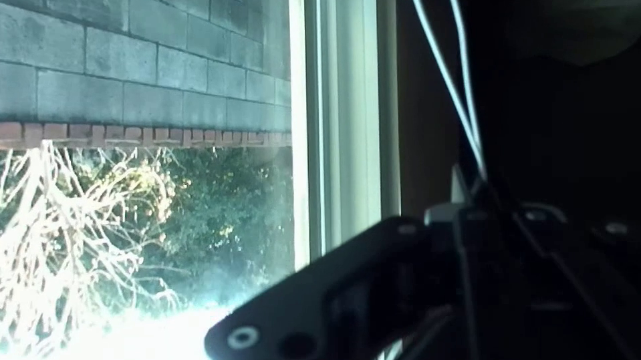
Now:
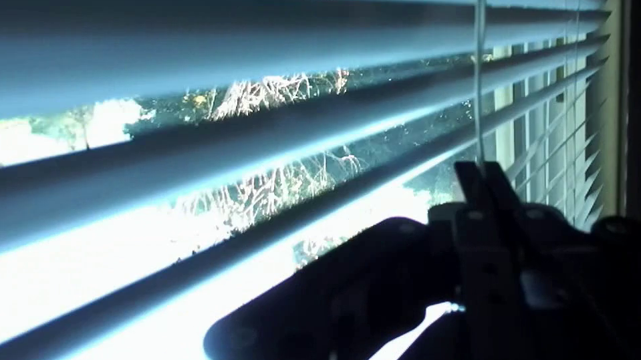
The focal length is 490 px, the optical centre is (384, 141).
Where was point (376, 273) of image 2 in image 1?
on the gripper
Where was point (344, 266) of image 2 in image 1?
on the gripper
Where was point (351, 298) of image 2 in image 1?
on the gripper
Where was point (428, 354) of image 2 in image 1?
on the gripper
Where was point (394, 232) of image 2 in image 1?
on the gripper
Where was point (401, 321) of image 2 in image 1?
on the gripper
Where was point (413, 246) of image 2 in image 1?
on the gripper
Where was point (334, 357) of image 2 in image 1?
on the gripper
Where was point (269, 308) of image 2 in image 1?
on the gripper
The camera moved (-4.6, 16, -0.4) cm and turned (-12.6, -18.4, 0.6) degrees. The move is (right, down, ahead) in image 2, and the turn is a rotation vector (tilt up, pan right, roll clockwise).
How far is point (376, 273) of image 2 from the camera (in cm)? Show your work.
In image 1: it moves with the camera, so can't triangulate
Estimated depth ≈ 10.5 cm
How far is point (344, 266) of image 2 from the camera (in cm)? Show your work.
In image 1: it moves with the camera, so can't triangulate
Estimated depth ≈ 10.4 cm
